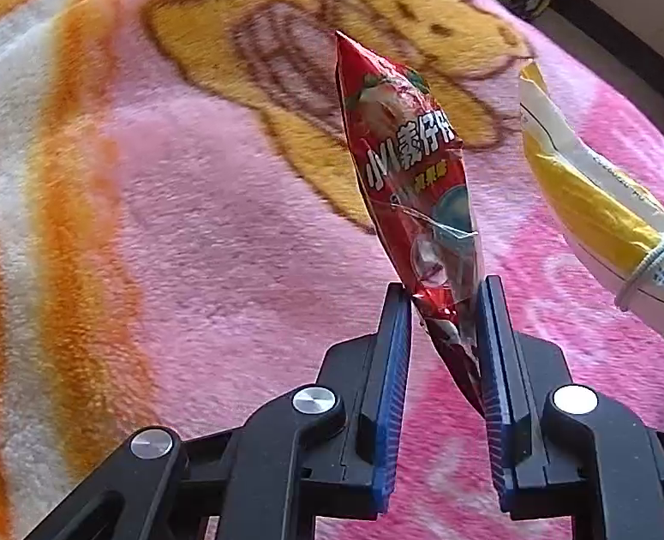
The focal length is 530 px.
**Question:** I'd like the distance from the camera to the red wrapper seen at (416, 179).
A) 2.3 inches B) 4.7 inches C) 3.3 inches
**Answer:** B

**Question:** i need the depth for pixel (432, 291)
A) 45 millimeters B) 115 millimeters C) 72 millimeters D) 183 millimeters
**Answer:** B

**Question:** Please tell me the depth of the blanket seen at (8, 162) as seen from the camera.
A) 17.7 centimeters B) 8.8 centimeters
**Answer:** A

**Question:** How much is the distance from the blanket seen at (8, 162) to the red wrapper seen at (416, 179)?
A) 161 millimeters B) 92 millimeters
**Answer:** A

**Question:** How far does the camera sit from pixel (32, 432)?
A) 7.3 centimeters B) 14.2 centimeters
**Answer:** B

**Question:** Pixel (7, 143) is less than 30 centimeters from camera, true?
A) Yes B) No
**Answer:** A

